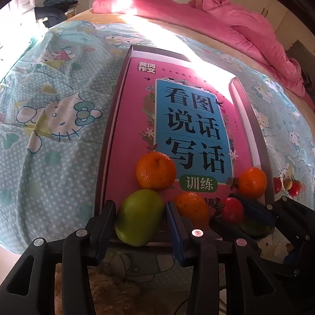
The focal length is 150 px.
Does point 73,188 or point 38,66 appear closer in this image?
point 73,188

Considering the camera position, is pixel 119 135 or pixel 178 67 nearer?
pixel 119 135

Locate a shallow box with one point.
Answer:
(111, 136)

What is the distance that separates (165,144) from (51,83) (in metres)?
0.21

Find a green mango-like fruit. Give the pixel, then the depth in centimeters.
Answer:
(139,217), 10.3 centimeters

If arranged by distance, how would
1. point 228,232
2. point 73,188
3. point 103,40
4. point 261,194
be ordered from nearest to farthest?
point 228,232
point 73,188
point 261,194
point 103,40

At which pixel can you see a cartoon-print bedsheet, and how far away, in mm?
(48, 121), 148 mm

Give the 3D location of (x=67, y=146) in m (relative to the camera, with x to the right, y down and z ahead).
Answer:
(-0.097, -0.013, 0.143)

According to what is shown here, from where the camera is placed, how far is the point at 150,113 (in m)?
0.19

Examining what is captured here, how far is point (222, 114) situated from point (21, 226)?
0.32 m

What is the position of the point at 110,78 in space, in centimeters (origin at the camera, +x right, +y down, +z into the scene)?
(-6.9, -12.5, 20.0)

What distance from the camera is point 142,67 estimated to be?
0.741ft

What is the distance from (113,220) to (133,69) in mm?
230

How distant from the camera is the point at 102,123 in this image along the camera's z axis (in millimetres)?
166

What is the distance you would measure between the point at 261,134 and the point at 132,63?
0.25 meters

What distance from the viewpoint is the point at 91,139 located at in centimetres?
15.3

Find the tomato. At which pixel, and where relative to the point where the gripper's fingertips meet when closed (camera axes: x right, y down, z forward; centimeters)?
(232, 210), offset (8.4, 0.6, -0.7)

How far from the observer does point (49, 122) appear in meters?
0.15

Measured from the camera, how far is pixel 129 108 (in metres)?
0.18

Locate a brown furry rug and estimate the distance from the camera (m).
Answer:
(106,291), 0.078 m

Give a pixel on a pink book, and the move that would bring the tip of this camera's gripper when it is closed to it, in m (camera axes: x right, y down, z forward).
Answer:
(193, 116), offset (0.066, -0.100, 0.078)

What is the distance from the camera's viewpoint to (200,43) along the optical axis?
0.38 meters

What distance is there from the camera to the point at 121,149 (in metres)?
0.16
